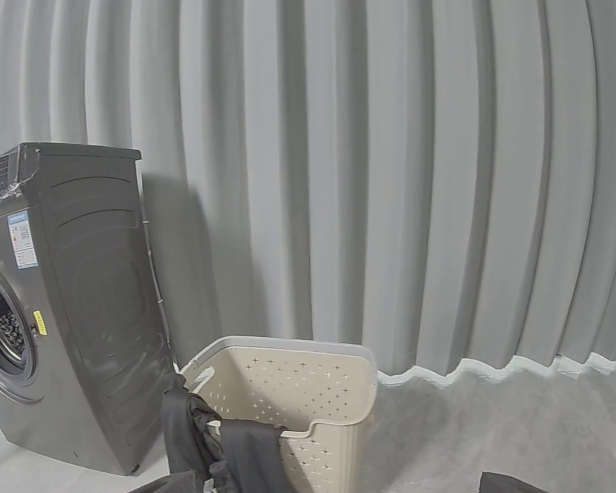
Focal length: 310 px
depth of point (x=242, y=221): 107.2 centimetres.
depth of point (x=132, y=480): 61.6 centimetres.
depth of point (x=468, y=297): 99.3 centimetres.
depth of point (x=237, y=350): 70.5 centimetres.
